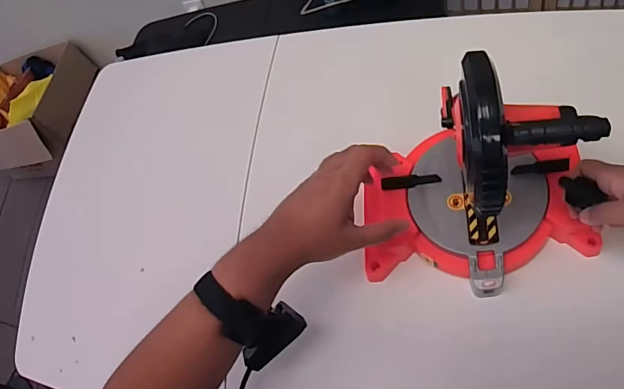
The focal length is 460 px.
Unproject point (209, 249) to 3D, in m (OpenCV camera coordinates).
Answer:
(-0.131, 0.070, 0.575)

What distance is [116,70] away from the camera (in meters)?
0.825

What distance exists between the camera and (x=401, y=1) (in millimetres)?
1161

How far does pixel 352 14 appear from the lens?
1.134 m

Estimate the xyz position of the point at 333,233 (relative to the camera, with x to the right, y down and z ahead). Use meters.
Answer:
(0.018, 0.034, 0.406)

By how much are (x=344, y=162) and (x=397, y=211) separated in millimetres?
98

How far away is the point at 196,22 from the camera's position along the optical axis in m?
1.371

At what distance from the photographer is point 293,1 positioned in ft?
4.271

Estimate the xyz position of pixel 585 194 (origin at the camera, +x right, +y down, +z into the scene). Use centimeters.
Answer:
(24.8, 0.6, 37.1)

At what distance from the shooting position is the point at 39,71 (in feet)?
5.761

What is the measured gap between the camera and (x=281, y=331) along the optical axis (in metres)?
0.417

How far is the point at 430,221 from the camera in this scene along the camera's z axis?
0.470 m

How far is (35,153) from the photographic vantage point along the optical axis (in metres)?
1.624
